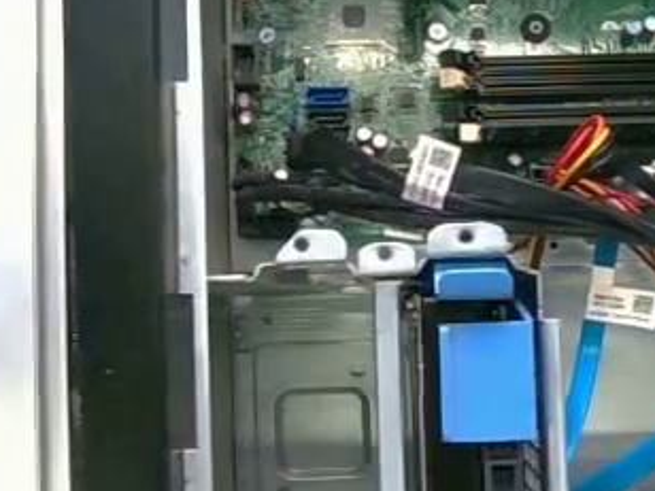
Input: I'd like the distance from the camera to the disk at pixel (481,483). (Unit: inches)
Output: Approximately 7.3 inches.
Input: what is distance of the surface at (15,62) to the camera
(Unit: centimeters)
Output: Approximately 36.3 centimeters.
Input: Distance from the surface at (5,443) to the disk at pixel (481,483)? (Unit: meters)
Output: Approximately 0.236 meters.
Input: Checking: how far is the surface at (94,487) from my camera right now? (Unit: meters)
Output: Approximately 0.171 meters.
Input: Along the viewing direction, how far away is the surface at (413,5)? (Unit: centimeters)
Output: Approximately 33.3 centimeters.
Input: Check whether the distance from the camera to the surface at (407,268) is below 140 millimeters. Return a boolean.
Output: False
